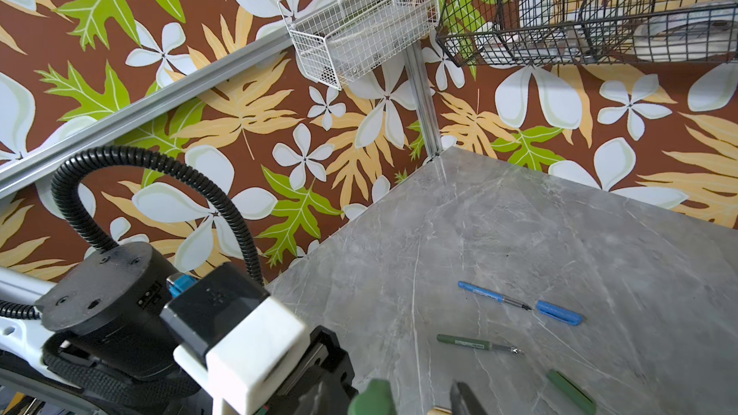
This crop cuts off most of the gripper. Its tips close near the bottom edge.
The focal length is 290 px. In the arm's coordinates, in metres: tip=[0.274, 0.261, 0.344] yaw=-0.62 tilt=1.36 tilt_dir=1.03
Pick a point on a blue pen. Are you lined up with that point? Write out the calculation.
Blue pen: at (547, 309)
Where the gripper would land if lowered straight down: below the image
Gap right in the image ≈ 0.145 m
Gap up in the image ≈ 0.229 m
Image right, in the arm's axes = (cos(yaw), sin(yaw)) = (cos(-0.62), sin(-0.62)) = (0.814, -0.581)
Image up, in the arm's axes = (-sin(yaw), cos(yaw)) = (0.581, 0.814)
Move = gap right × image right + gap up × image up = 0.145 × (0.814, -0.581) + 0.229 × (0.581, 0.814) = (0.251, 0.102) m
Goal = tip + move = (0.274, 0.261) + (0.251, 0.102) = (0.525, 0.363) m
Distance to move = √(0.251² + 0.102²) = 0.271 m
Lined up (within 0.02 m)? 0.271 ≥ 0.02, so no
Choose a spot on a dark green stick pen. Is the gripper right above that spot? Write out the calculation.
Dark green stick pen: at (461, 341)
Where the gripper would land if lowered straight down: below the image
Gap right in the image ≈ 0.013 m
Gap up in the image ≈ 0.207 m
Image right, in the arm's axes = (cos(yaw), sin(yaw)) = (cos(-0.62), sin(-0.62)) = (0.814, -0.581)
Image up, in the arm's axes = (-sin(yaw), cos(yaw)) = (0.581, 0.814)
Move = gap right × image right + gap up × image up = 0.013 × (0.814, -0.581) + 0.207 × (0.581, 0.814) = (0.131, 0.161) m
Goal = tip + move = (0.274, 0.261) + (0.131, 0.161) = (0.405, 0.422) m
Distance to move = √(0.131² + 0.161²) = 0.208 m
Lined up (within 0.02 m)? 0.208 ≥ 0.02, so no
